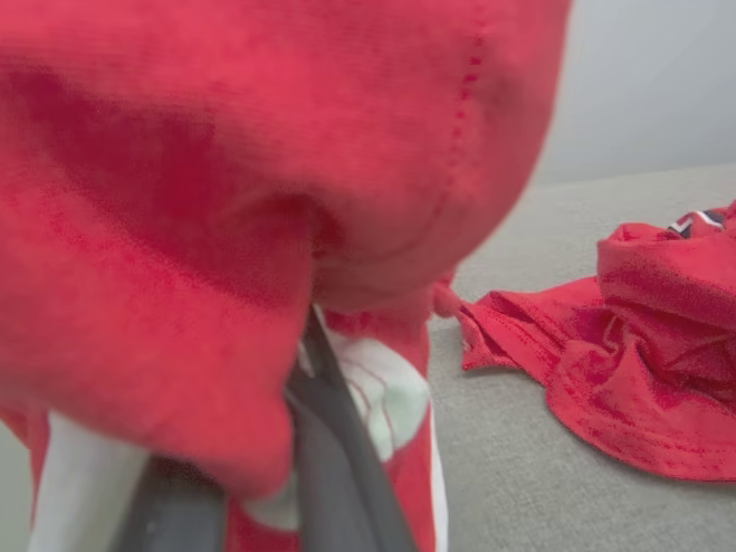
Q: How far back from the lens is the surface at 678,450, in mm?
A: 250
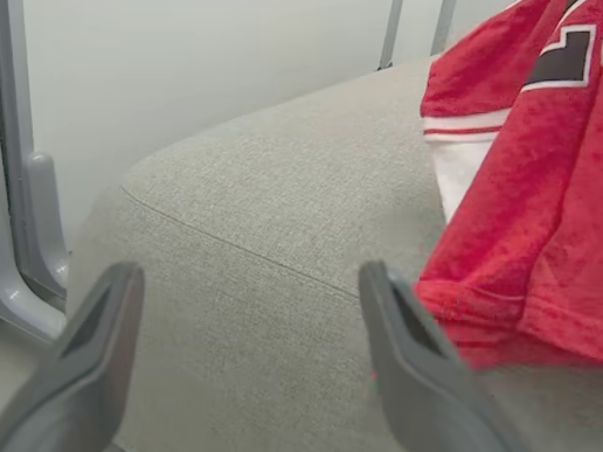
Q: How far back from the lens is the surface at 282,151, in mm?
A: 463
